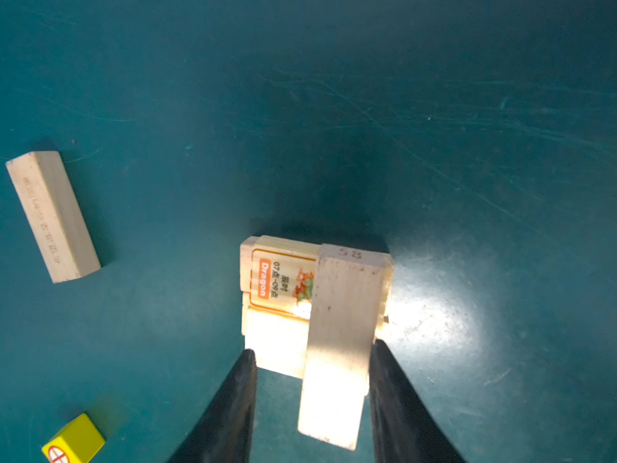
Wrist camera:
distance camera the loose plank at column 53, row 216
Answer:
15.2 cm
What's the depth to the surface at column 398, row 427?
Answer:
7.0 cm
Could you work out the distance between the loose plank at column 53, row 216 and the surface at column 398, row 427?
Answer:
20.2 cm
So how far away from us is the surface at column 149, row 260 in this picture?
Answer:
16.4 cm
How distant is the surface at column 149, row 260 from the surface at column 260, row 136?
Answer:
10.5 cm
